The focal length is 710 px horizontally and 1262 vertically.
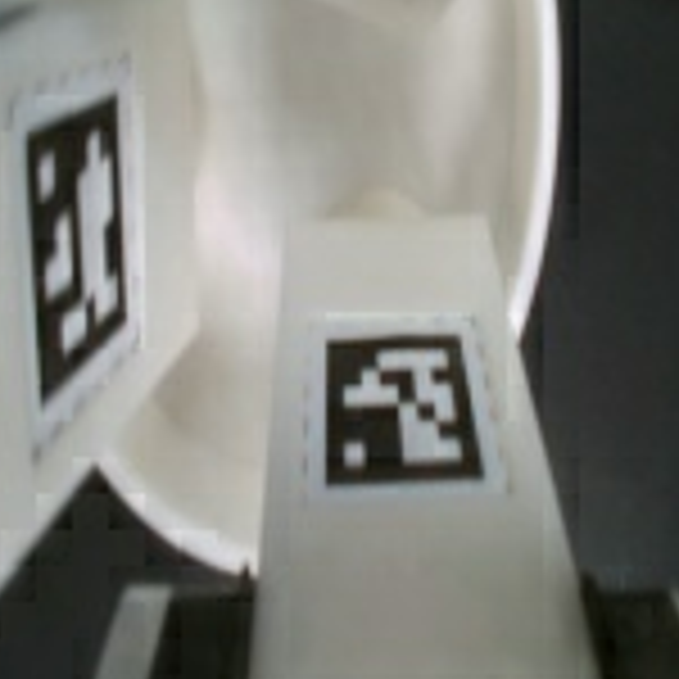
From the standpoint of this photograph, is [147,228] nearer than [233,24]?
Yes

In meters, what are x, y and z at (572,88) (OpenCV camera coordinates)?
(0.051, -0.031, 0.154)

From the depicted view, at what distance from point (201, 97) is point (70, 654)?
0.287 ft

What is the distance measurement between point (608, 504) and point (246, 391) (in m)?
0.089

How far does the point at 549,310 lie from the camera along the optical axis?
0.540 ft

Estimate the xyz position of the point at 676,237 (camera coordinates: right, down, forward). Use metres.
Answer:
(0.077, -0.013, 0.161)

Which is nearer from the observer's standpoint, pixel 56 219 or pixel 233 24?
pixel 56 219

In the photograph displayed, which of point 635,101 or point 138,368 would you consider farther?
point 635,101

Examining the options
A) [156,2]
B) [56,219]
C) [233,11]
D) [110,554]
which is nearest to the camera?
[56,219]

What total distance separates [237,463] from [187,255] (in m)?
0.028

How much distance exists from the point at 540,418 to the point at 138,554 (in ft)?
0.325

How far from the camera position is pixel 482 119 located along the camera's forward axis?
0.487 feet

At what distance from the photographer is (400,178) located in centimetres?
15.3

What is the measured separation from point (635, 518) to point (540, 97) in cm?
7.5

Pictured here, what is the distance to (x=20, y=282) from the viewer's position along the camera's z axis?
96 mm

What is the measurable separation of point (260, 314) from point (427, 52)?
0.049m

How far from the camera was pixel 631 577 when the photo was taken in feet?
0.582

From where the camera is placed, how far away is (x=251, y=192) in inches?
6.07

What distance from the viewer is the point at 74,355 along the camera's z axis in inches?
4.30

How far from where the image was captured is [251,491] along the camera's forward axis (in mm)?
153

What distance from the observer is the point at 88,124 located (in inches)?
4.26

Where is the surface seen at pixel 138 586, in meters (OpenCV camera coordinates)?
(-0.049, 0.034, 0.179)

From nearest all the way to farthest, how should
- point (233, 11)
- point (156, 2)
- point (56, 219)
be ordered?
point (56, 219), point (156, 2), point (233, 11)
